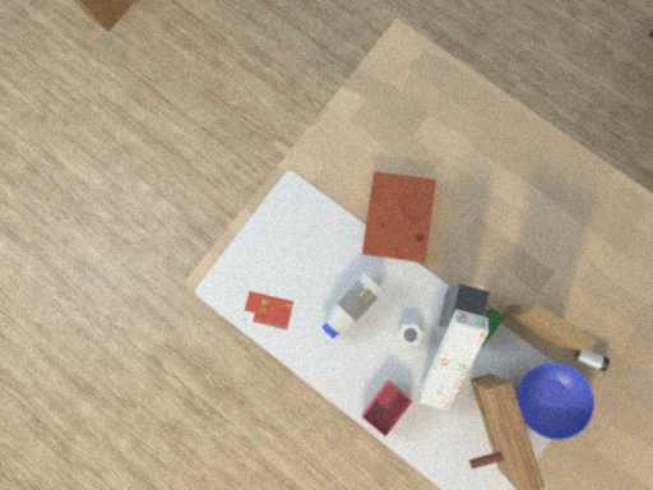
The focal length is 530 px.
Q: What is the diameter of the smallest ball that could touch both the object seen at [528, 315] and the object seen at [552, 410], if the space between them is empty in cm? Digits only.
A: 2.8
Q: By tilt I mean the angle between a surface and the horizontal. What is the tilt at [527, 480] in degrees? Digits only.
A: 0
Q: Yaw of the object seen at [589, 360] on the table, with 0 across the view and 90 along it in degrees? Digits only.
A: 21
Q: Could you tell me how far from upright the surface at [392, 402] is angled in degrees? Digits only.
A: 90
